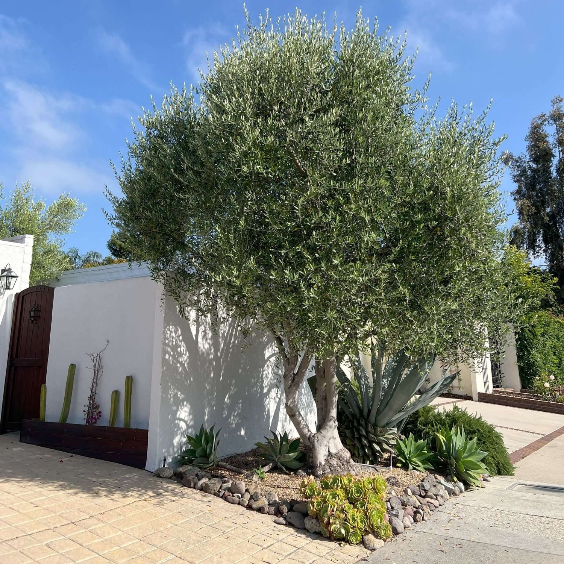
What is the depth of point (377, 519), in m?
4.562
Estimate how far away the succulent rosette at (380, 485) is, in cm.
496.5
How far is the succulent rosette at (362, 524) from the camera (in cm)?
450.4
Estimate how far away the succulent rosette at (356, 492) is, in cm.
473.8
